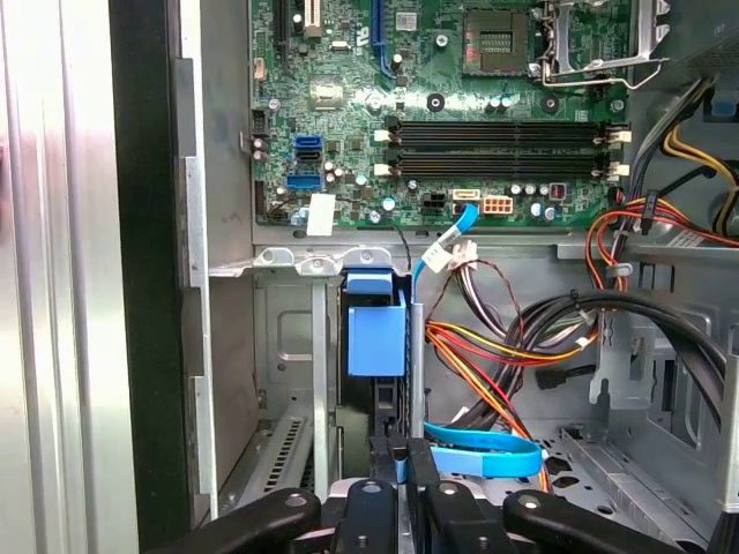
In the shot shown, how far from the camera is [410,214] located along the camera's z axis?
0.997ft

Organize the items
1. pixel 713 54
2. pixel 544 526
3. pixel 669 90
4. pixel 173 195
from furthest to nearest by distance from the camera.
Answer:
pixel 669 90, pixel 713 54, pixel 173 195, pixel 544 526

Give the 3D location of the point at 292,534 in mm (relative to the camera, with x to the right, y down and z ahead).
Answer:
(-16, 53, 96)

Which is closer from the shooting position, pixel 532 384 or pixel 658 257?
pixel 658 257

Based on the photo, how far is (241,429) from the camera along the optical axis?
276 mm

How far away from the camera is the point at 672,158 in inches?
12.16

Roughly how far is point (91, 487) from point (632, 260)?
421mm

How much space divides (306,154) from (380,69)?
73 mm

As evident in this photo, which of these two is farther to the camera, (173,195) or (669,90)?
(669,90)

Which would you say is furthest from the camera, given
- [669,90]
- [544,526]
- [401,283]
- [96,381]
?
[96,381]

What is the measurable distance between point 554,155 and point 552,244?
0.197 feet

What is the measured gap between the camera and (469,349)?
25.4 centimetres

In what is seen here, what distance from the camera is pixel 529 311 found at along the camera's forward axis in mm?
284

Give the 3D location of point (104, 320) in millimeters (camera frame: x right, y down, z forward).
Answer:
(-195, 27, 333)

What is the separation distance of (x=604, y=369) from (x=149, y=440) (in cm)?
24.5

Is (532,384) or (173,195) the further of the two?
(532,384)

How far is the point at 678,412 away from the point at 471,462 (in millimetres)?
206

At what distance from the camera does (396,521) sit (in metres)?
0.10

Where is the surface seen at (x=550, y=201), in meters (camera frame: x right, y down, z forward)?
(0.120, -0.054, 0.302)

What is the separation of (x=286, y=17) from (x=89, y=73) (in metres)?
0.15

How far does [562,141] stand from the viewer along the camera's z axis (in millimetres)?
293

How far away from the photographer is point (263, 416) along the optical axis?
0.33m

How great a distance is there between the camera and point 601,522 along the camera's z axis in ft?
0.31
